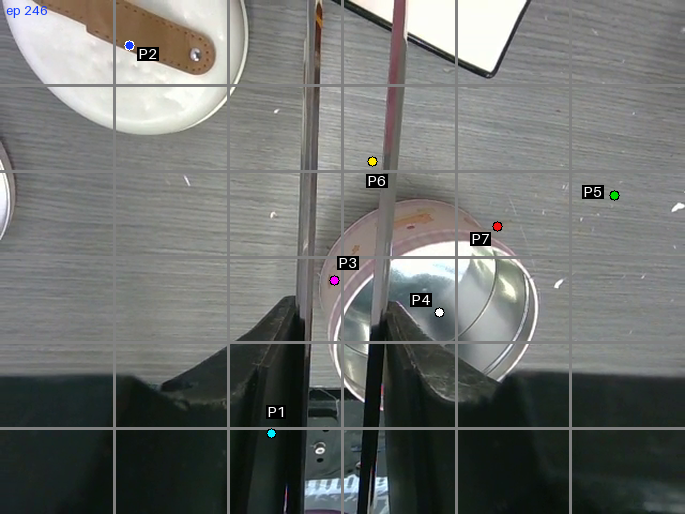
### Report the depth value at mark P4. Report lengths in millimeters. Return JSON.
{"result_mm": 337}

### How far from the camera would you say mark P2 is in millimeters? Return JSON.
{"result_mm": 185}

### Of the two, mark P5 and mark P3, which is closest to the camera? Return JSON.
{"result": "mark P3"}

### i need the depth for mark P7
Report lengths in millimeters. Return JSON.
{"result_mm": 308}

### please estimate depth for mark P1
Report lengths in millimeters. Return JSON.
{"result_mm": 103}

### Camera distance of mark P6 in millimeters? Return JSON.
{"result_mm": 271}

